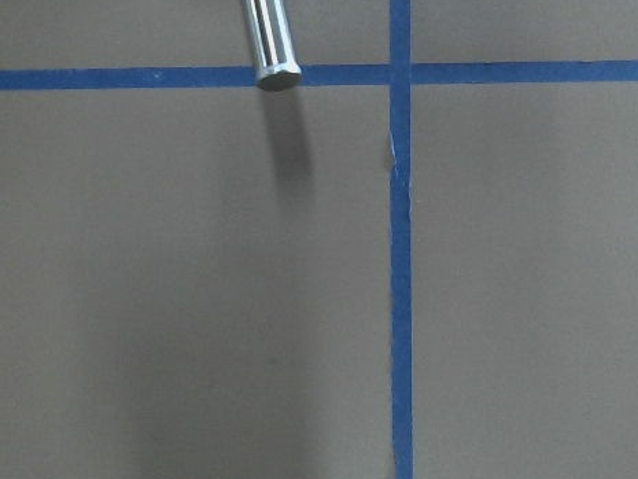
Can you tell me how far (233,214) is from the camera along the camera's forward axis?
315 mm

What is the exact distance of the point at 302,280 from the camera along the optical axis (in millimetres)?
311

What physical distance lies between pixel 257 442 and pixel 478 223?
15.2 cm

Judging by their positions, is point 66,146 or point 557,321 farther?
point 66,146

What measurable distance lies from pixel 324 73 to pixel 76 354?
185mm

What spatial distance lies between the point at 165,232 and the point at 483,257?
156mm

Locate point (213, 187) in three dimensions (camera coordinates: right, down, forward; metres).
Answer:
(-0.052, -0.026, 0.315)

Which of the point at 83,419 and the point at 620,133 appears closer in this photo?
the point at 620,133

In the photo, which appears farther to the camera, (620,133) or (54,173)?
(54,173)

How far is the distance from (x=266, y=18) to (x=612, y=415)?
24.1 cm

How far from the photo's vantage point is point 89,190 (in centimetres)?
32.1

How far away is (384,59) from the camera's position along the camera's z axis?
12.16 inches

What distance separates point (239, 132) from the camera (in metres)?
0.315

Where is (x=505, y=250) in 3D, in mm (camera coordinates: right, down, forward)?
(90, 5, 303)

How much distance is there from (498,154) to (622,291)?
0.292 ft

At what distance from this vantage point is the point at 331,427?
1.015 feet

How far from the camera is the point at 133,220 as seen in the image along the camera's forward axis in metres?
0.319

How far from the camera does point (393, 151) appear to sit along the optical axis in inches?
12.14

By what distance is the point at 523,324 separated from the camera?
11.91 inches

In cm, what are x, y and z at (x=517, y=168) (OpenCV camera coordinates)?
(9.6, -3.5, 30.3)

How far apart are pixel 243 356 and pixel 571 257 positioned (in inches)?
6.56
